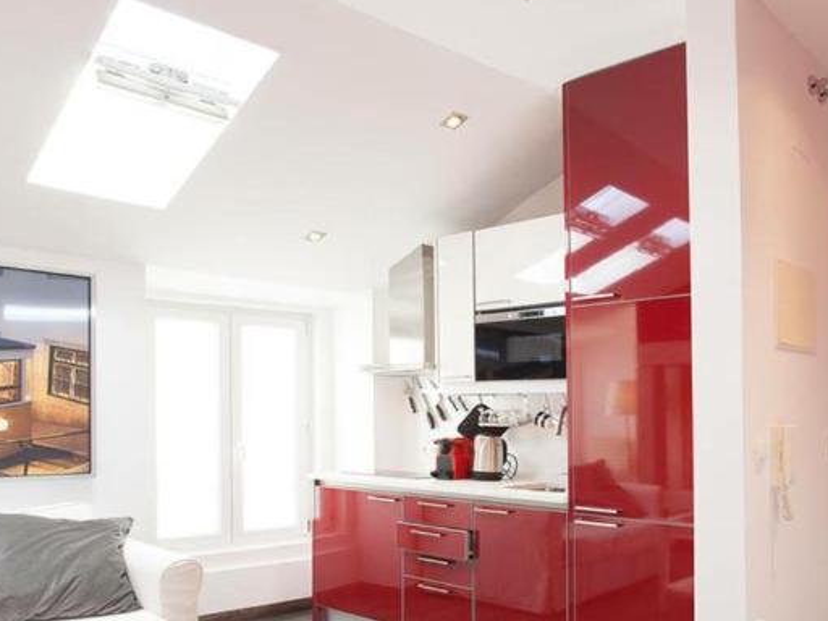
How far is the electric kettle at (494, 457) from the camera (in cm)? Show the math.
Edge pixels: (494, 434), (494, 480)
True size ≈ 24.6 cm
Size in the image = 480 - 434 = 46 px
Focal length ≈ 770 px
Depth = focal length * true size / size in the image = 770 * 24.6 / 46 = 411.8 cm
